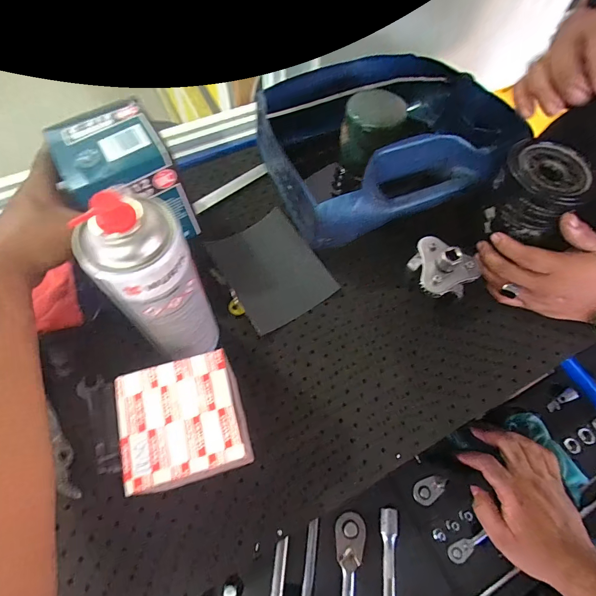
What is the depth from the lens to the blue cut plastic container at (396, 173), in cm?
47.3
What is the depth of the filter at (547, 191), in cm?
39.7
